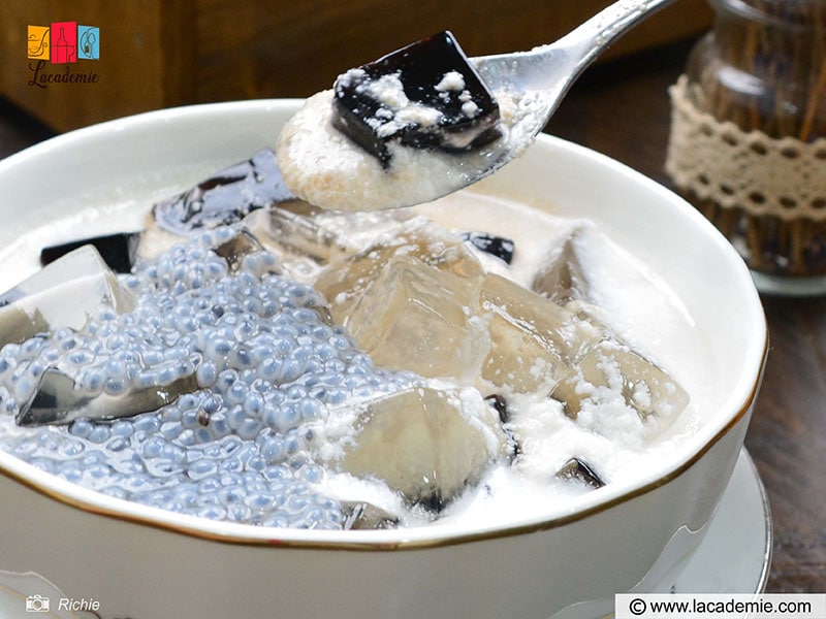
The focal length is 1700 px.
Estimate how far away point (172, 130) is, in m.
0.366
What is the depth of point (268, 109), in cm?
36.6
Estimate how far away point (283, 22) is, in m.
0.449
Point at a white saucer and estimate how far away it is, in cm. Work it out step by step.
Pixel: (733, 540)
Opposite edges: (715, 592), (751, 457)
Span in the image = sqrt((751 - 715)^2 + (592 - 457)^2) = 140 px
True span: about 2.5 cm
Depth = focal length * true span / span in the image = 1700 * 2.5 / 140 = 30.4 cm
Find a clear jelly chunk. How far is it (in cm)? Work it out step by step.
Pixel: (425, 443)
Opposite edges: (345, 451), (504, 436)
Span in the image = sqrt((504 - 345)^2 + (451 - 436)^2) = 160 px
True span: about 2.6 cm
Depth = focal length * true span / span in the image = 1700 * 2.6 / 160 = 27.6 cm
